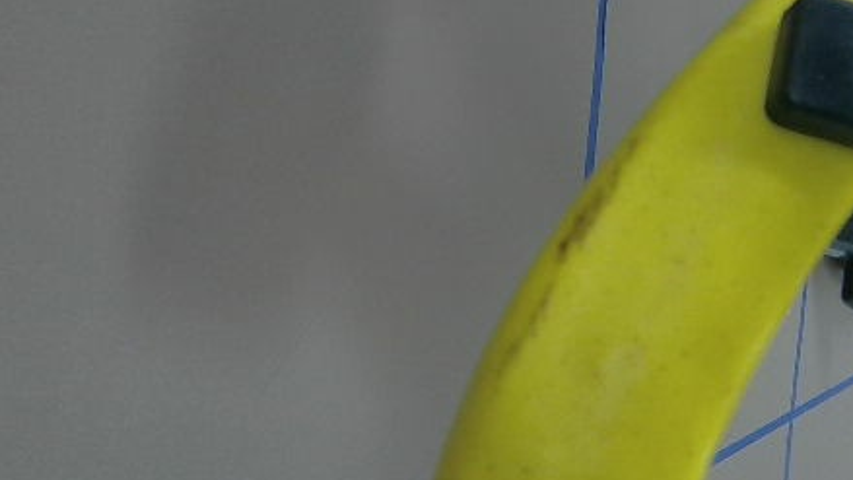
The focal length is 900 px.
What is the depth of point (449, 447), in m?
0.157
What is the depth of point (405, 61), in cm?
43.9
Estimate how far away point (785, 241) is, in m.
0.164
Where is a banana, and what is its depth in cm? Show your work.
Pixel: (636, 333)
Edge pixels: (569, 212), (782, 319)
Apparent size = √((782 − 569)² + (319 − 212)²) = 238 px
Actual size ≈ 4.3 cm
Distance from the camera = focal length × actual size ÷ apparent size = 900 × 4.3 ÷ 238 = 16.3 cm
